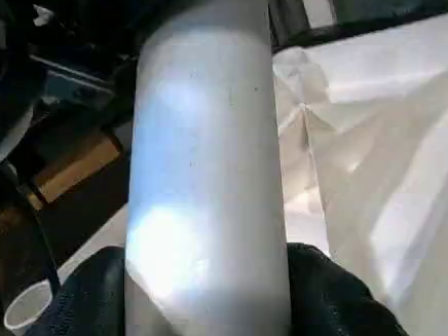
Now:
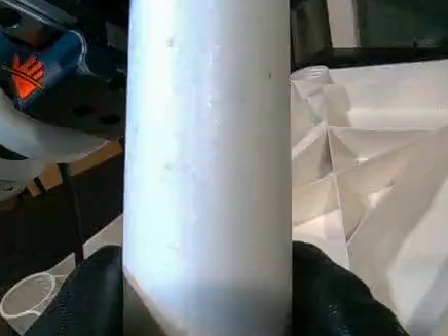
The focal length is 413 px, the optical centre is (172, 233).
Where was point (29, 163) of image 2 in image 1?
moved
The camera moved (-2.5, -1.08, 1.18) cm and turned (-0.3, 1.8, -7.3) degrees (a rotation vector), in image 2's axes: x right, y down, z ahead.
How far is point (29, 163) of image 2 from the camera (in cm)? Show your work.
Same point in image 1: it moved, so can't triangulate
Depth ≈ 19.0 cm
